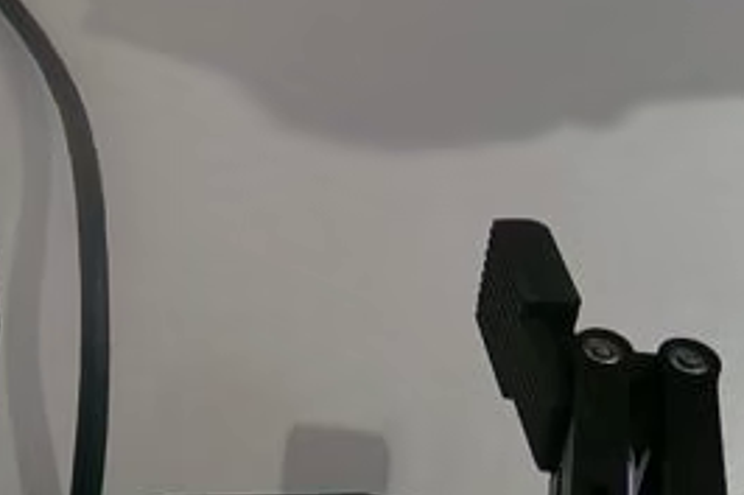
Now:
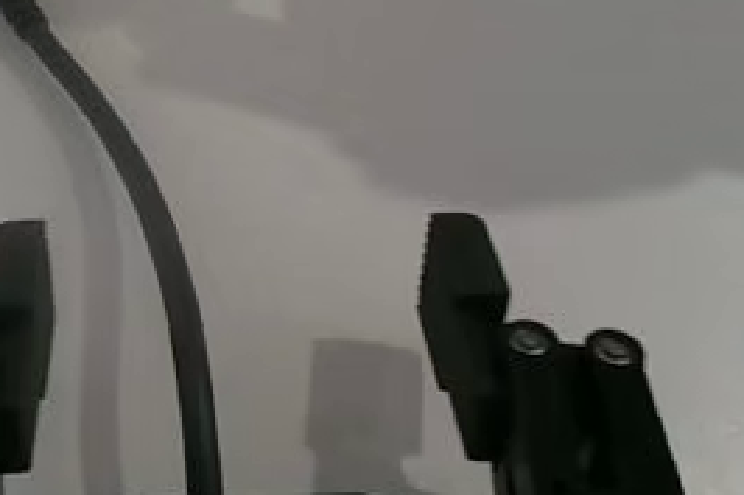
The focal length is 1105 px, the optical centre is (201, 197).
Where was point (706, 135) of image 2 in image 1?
[567, 98]
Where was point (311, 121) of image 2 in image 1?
[230, 74]
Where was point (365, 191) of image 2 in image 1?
[269, 134]
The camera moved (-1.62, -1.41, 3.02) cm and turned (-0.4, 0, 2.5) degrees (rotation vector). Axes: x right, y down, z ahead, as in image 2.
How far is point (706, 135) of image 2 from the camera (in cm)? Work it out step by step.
Same point in image 1: (567, 98)
Lens distortion: small
With the camera's turn undone = (567, 98) rotated by (0.4, 0, -2.5) degrees = (562, 74)
Parallax in x = 562 − 706 = -144 px
Pixels from centre = 562 − 201 = 361 px
Depth = (focal length × move right − pixels from centre × move ahead) ÷ parallax = (1105 × (-1.62) − 361 × 3.02) ÷ (-144) = (-1790.1 − 1090.22) ÷ (-144) = -2880.32 ÷ (-144) = 20.0 cm
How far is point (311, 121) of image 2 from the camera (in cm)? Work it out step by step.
Same point in image 1: (230, 74)
Lens distortion: small
With the camera's turn undone = (230, 74) rotated by (0.4, 0, -2.5) degrees = (224, 65)
Parallax in x = 224 − 311 = -87 px
Pixels from centre = 224 − 201 = 23 px
Depth = (focal length × move right − pixels from centre × move ahead) ÷ parallax = (1105 × (-1.62) − 23 × 3.02) ÷ (-87) = (-1790.1 − 69.46) ÷ (-87) = -1859.56 ÷ (-87) = 21.4 cm
